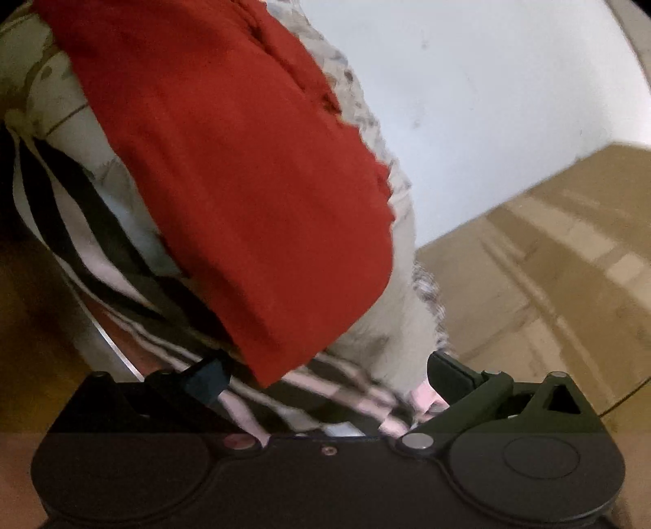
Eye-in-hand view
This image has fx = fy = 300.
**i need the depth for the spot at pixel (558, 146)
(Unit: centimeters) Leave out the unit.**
130.2

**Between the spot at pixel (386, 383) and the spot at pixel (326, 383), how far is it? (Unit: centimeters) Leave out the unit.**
5.0

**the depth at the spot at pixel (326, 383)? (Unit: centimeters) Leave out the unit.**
16.5

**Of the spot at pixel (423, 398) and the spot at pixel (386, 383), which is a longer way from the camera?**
spot at pixel (423, 398)

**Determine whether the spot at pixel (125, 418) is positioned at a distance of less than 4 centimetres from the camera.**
No

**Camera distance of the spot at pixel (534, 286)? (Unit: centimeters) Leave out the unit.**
84.0

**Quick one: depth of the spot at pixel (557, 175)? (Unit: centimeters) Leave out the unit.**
132.9

